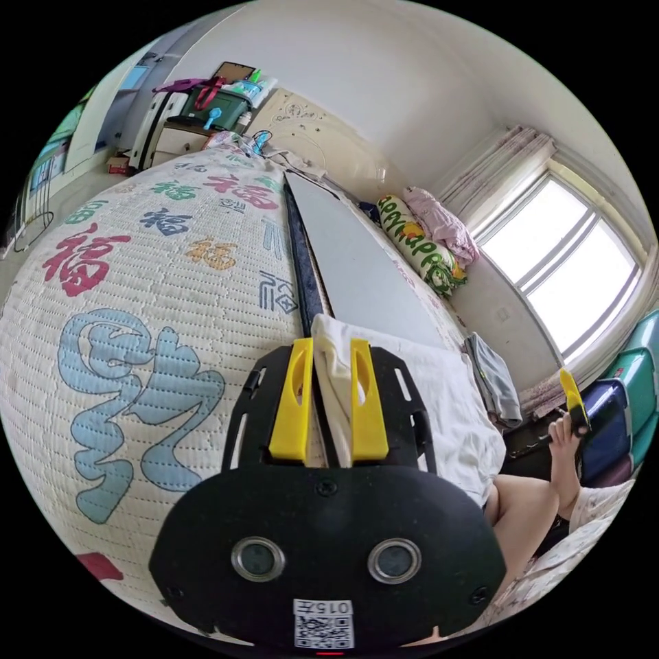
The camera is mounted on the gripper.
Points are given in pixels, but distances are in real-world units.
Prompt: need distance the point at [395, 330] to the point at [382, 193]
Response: That's roughly 2492 mm.

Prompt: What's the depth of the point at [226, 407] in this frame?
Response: 166 mm from the camera.

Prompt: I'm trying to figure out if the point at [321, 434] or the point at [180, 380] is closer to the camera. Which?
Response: the point at [180, 380]

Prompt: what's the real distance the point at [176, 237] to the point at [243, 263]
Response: Roughly 128 mm.

